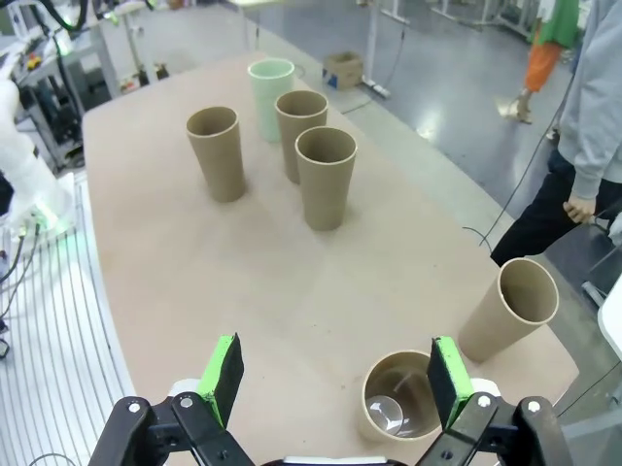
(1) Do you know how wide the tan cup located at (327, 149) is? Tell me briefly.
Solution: 0.074 m
